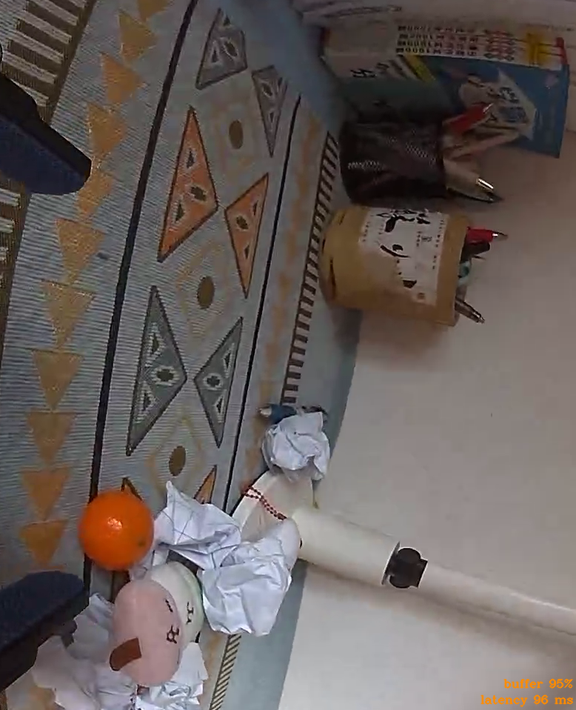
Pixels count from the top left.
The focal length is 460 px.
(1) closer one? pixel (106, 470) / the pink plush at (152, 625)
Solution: The pink plush at (152, 625) is closer.
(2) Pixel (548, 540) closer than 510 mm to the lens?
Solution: Yep
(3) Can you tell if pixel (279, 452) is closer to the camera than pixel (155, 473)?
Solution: Nope
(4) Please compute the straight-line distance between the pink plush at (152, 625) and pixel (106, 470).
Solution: I'd say 81 mm.
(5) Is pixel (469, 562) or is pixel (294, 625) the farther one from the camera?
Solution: pixel (294, 625)
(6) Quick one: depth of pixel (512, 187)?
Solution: Looks like 404 mm.
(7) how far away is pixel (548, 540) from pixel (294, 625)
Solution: About 301 mm, straight-line.
